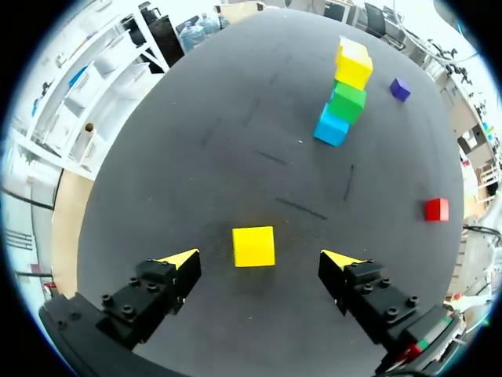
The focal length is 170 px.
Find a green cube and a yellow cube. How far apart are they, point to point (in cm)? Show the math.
Green cube: pixel (346, 105), depth ≈ 12.2 cm
Yellow cube: pixel (253, 243), depth ≈ 12.1 cm
Offset across the image ≈ 14.5 cm
Depth offset = 12.2 - 12.1 = 0.1 cm
Straight-line distance = √(offset across the image² + depth offset²) = √(14.5² + 0.1²) = 14.5 cm
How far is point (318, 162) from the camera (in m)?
0.16
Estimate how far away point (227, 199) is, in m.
0.16
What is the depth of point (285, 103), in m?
0.18
